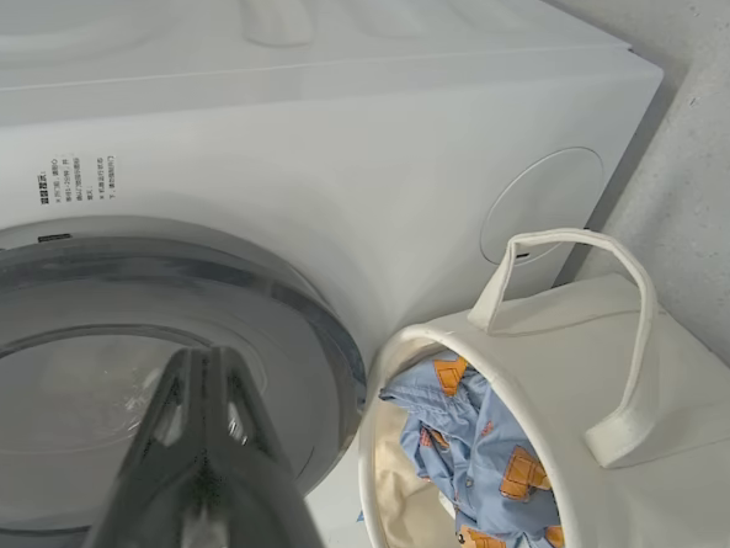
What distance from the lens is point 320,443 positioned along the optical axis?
58.4 centimetres

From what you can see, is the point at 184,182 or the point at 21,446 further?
the point at 21,446

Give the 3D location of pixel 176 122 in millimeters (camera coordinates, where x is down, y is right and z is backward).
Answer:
(-91, -111, -350)

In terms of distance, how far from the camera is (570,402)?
0.434 meters

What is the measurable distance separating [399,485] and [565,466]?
29.4 cm

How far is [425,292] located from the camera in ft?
1.802

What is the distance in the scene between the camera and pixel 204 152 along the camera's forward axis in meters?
0.373

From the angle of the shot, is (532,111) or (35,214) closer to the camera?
(35,214)

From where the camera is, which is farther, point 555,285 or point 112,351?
point 555,285

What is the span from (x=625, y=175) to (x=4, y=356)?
0.535 metres

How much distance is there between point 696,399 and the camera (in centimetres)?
47.7

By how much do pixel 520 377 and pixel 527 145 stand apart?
16.9cm

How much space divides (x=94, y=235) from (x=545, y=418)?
30.5 cm

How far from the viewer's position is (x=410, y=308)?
0.556 metres

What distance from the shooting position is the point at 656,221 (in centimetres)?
57.0

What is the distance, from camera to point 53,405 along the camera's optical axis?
49.7cm

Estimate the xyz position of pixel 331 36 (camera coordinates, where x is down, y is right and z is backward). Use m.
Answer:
(-0.176, -0.025, -0.460)

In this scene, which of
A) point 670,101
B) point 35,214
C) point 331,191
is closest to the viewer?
point 35,214

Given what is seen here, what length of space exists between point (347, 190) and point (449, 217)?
0.097m

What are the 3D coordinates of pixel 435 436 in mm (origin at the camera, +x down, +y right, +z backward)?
(150, 61, -591)

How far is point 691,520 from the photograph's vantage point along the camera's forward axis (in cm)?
42.1

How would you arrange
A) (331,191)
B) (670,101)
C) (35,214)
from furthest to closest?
(670,101) > (331,191) > (35,214)

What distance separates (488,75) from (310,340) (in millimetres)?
225
